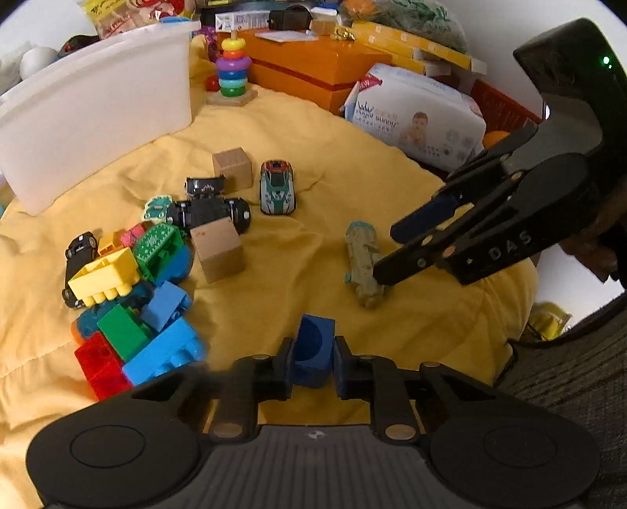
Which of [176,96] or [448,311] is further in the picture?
[176,96]

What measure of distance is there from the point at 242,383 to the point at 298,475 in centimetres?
4.2

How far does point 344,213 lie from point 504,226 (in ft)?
0.47

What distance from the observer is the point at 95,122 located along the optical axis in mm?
195

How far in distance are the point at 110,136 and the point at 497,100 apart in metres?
0.55

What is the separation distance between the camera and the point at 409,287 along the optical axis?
19.4 centimetres

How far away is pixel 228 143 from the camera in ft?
0.90

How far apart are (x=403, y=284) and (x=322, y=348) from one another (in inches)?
3.35

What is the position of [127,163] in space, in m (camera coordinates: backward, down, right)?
(-0.243, -0.120, -0.193)

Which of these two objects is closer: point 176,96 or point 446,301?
point 446,301

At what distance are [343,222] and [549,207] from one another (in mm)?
157

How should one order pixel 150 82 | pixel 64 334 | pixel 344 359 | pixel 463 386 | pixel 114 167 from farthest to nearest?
1. pixel 114 167
2. pixel 150 82
3. pixel 64 334
4. pixel 344 359
5. pixel 463 386

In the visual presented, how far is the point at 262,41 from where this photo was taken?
0.32m

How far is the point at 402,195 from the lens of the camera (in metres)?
0.25

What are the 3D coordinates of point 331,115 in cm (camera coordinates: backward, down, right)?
(-30.6, -19.2, 2.1)

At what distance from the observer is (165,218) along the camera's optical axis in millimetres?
195

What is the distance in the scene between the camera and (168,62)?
209mm

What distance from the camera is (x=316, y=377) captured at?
0.14 metres

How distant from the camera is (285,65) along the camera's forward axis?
328 mm

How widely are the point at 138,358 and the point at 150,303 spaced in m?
0.04

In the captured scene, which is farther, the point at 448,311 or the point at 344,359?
the point at 448,311

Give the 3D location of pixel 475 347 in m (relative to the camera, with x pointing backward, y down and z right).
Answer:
(-0.170, 0.047, 0.108)

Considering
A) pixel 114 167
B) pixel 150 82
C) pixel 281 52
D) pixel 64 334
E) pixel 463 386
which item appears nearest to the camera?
pixel 463 386
